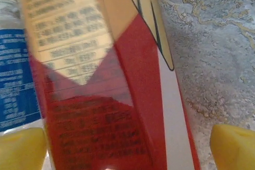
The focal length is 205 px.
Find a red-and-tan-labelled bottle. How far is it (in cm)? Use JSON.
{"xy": [99, 53], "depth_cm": 7.2}
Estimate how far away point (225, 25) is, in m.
0.122
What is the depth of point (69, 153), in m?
0.076
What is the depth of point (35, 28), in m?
0.078
